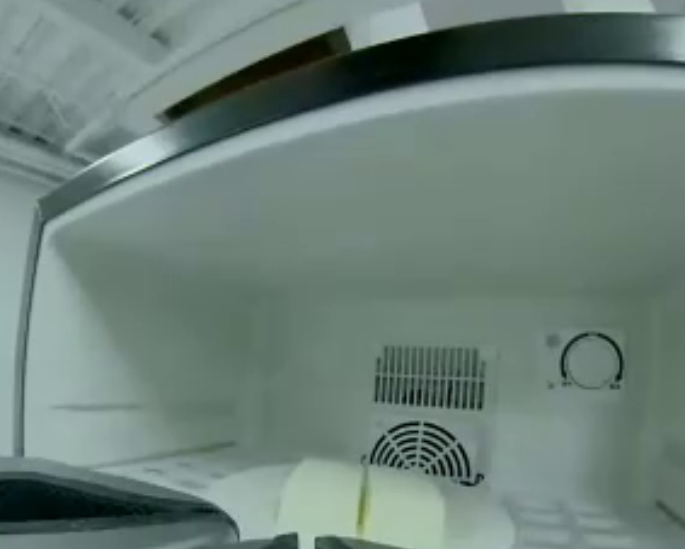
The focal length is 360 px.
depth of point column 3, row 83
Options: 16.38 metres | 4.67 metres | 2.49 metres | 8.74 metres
2.49 metres

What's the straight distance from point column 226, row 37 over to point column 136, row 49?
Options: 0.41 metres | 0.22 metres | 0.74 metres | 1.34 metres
0.74 metres

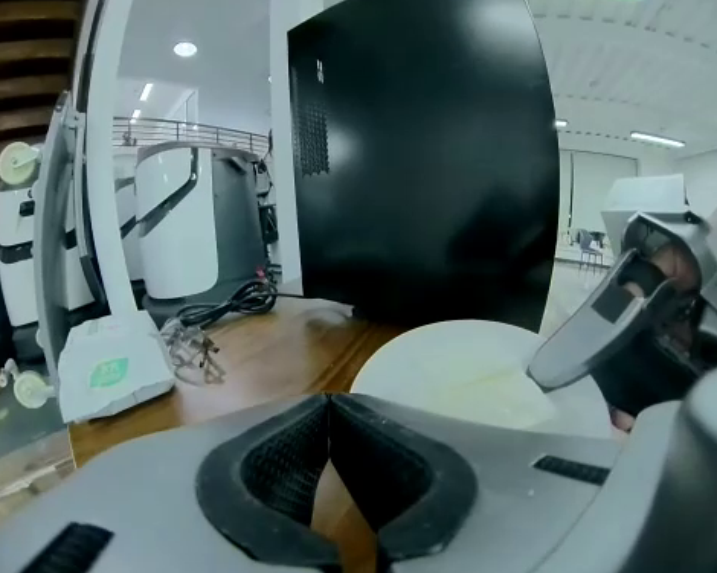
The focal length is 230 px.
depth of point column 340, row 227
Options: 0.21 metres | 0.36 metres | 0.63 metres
0.36 metres

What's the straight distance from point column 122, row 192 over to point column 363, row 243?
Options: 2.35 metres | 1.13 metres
2.35 metres

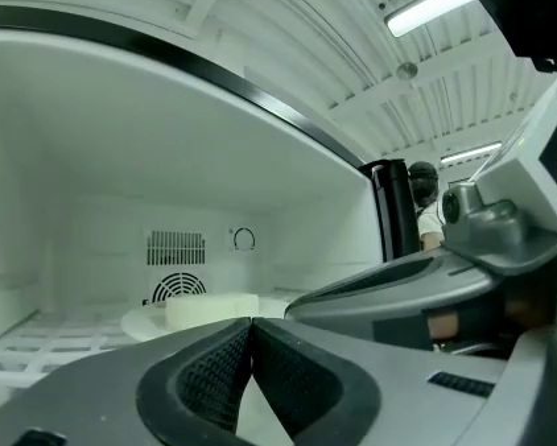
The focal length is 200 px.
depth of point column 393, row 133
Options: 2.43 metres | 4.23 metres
4.23 metres

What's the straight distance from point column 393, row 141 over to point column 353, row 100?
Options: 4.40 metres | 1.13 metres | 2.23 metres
2.23 metres

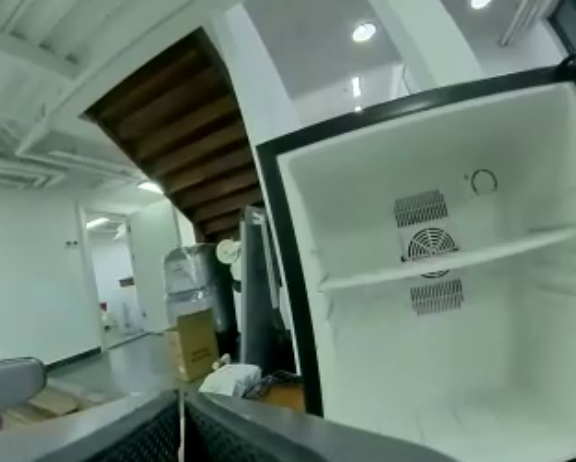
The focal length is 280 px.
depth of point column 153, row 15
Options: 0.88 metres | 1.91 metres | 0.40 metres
1.91 metres

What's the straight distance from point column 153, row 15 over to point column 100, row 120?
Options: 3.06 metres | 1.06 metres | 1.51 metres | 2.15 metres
1.51 metres

